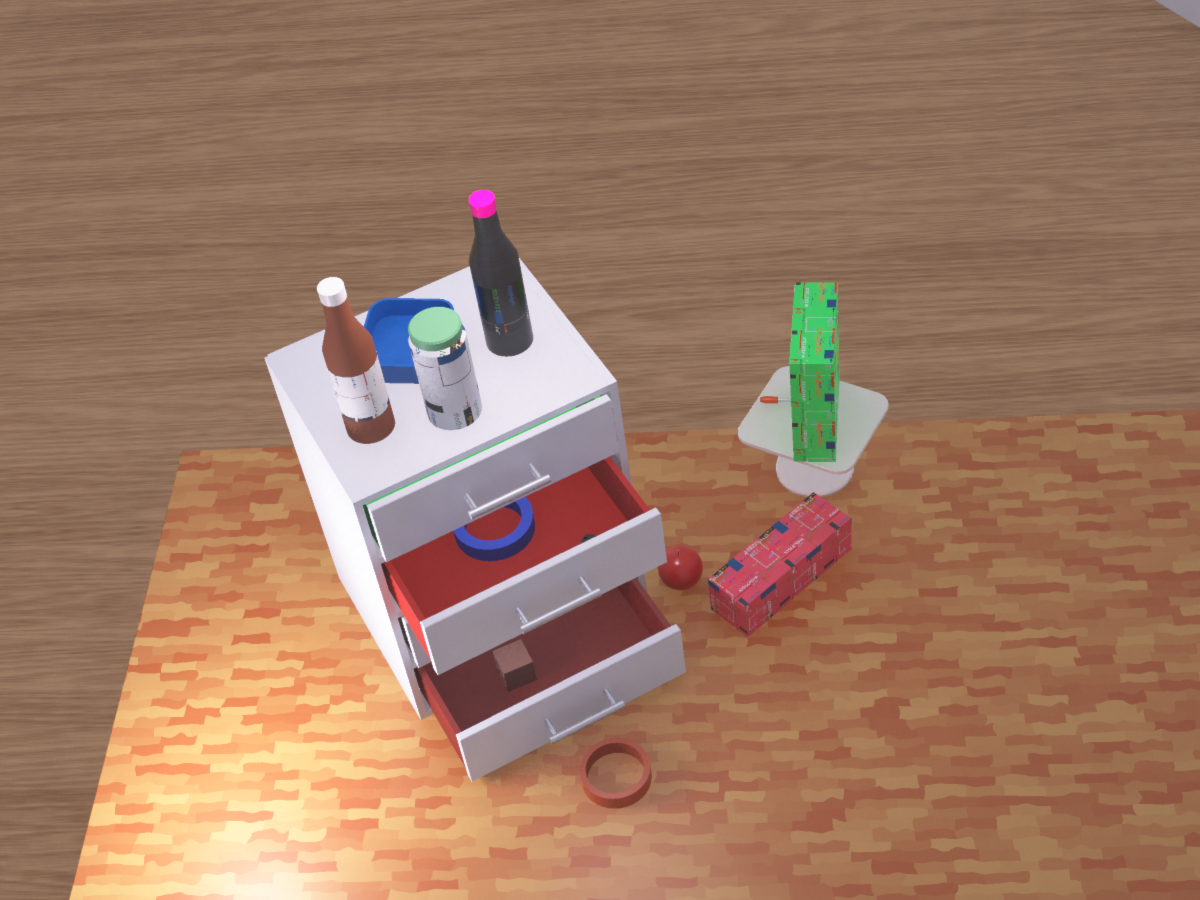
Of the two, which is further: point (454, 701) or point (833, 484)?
point (833, 484)

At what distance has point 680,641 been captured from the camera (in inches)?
97.26

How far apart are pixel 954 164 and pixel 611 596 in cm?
203.0

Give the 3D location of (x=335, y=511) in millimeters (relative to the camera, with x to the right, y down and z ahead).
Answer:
(-336, 78, 2394)

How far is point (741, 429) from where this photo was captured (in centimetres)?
267.0

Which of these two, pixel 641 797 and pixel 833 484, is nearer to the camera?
pixel 641 797

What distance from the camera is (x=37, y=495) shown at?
12.796 feet

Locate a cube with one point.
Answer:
(514, 665)

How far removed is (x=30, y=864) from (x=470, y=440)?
1546 millimetres

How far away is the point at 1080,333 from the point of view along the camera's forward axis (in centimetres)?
389.2

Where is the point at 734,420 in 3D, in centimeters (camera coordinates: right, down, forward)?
(27.3, -6.0, 383.3)

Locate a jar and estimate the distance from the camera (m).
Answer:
(444, 368), 2.174 m

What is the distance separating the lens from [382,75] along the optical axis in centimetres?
474.2

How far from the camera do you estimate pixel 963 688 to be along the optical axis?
2475mm

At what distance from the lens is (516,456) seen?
2266mm

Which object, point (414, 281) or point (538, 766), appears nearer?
point (538, 766)

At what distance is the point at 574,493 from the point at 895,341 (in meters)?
1.63

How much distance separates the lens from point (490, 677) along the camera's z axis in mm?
2551

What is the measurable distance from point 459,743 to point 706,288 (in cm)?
190.2
